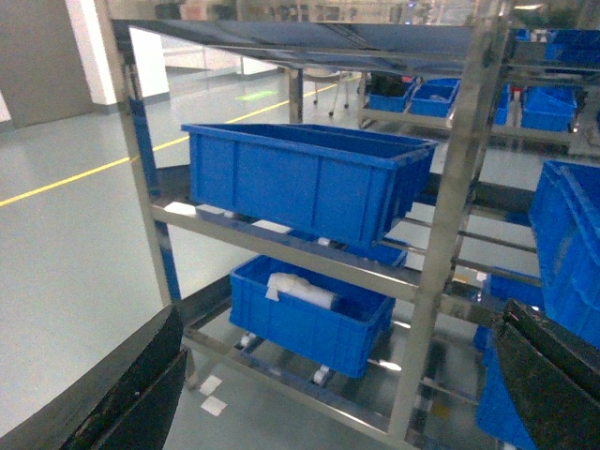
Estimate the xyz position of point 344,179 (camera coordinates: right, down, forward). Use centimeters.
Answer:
(6.2, -10.0, 68.5)

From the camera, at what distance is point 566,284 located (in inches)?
19.81

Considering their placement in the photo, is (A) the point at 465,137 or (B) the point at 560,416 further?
(A) the point at 465,137

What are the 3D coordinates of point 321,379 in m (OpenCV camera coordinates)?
(0.028, 0.368, 0.965)

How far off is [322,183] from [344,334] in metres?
0.41

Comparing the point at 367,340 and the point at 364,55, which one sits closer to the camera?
the point at 364,55

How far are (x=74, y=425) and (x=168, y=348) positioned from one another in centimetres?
2.6

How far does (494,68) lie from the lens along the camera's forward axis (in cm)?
44.3

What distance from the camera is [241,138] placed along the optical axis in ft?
2.47

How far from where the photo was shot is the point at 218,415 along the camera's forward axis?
1.17m

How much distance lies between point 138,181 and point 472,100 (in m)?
0.70

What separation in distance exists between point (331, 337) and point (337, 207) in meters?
0.40

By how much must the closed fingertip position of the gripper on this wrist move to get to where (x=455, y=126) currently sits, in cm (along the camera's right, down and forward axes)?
(17.9, -16.4, 39.0)

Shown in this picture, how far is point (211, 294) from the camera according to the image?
122.3cm

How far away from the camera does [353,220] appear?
0.70 meters

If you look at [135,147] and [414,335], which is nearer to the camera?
[414,335]

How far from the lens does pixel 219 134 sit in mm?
778

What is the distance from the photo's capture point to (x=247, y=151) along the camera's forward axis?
2.507ft

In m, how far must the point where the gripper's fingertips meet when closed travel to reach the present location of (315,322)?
0.89

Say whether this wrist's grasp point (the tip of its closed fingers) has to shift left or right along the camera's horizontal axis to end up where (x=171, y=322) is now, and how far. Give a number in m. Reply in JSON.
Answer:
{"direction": "left", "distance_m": 0.042}

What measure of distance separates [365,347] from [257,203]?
44.5 cm

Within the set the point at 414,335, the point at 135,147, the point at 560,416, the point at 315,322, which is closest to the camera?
the point at 560,416

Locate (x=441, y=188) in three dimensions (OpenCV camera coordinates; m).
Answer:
(0.184, -0.065, 0.532)

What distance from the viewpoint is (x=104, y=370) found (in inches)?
2.99

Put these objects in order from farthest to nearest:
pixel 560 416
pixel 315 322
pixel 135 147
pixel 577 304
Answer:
1. pixel 315 322
2. pixel 135 147
3. pixel 577 304
4. pixel 560 416

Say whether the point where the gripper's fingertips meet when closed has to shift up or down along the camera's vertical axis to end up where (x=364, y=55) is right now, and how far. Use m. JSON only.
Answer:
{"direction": "up", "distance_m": 0.390}

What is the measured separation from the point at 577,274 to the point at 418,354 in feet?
1.00
